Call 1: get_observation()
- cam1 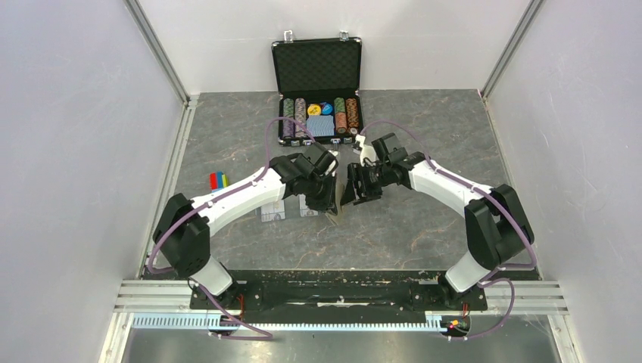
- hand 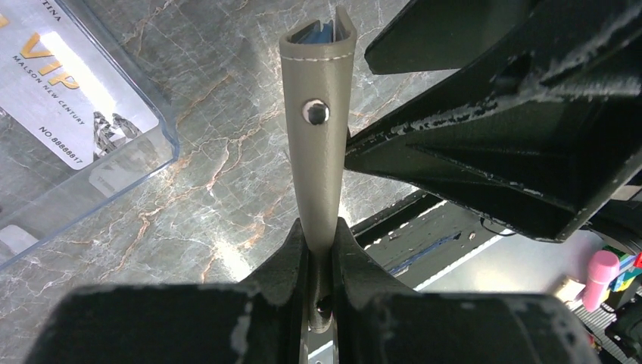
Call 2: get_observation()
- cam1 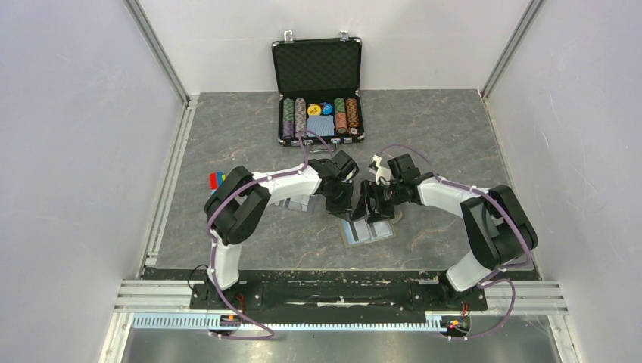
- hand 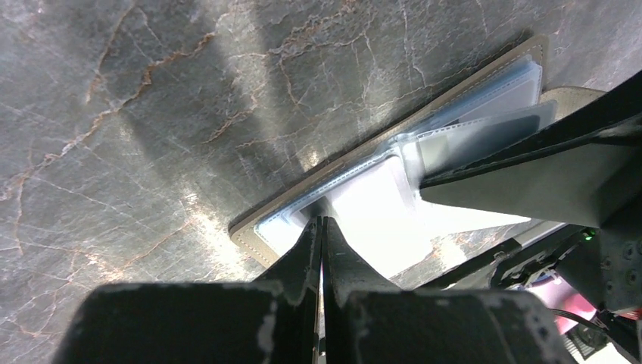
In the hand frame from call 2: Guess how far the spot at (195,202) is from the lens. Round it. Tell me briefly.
0.12m, roughly.

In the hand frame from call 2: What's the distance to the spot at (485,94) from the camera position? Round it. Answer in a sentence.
The depth is 0.14m.

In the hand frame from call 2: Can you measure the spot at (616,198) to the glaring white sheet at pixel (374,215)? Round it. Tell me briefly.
Best guess: 0.10m.

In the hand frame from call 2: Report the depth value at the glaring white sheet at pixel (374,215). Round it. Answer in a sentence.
Its depth is about 0.17m.

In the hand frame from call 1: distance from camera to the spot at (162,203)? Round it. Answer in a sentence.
The camera is 0.23m from the spot at (162,203).

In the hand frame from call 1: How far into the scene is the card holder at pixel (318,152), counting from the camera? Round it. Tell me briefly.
0.09m from the camera.

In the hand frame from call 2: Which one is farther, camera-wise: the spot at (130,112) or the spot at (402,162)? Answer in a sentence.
The more distant is the spot at (402,162).

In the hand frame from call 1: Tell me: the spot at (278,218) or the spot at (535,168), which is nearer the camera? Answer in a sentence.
It looks like the spot at (535,168) is nearer.

